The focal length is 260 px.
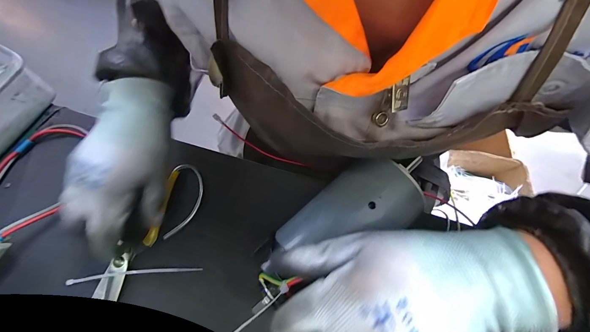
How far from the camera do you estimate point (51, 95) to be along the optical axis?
0.36m

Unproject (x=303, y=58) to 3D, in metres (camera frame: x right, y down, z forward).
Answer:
(0.006, -0.070, 0.167)

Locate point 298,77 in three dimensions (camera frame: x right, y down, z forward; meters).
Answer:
(0.002, -0.060, 0.174)

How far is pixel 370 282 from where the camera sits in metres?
0.14

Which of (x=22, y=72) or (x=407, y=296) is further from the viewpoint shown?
(x=22, y=72)

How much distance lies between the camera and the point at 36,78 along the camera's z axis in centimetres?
33.6

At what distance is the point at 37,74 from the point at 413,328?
49.1cm

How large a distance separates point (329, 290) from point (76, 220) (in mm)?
226

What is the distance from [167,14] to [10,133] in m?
0.31

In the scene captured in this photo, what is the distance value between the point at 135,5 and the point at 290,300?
0.996 ft

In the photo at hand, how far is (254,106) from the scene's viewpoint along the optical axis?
0.660ft

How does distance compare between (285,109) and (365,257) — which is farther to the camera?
(285,109)

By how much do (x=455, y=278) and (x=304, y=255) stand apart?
86 mm

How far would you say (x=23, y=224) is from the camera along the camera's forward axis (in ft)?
0.93

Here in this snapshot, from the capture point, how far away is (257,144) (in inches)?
14.40

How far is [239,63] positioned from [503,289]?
213 millimetres

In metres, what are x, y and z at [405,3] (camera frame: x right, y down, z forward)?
(0.062, -0.091, 0.143)

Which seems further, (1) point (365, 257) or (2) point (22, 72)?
(2) point (22, 72)

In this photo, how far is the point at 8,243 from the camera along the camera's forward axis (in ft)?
0.90

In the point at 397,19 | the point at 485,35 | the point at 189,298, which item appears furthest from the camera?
the point at 189,298

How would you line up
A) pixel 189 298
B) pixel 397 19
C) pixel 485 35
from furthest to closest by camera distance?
pixel 189 298 → pixel 397 19 → pixel 485 35

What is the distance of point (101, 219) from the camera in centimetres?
21.6

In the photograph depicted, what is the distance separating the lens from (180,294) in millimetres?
279
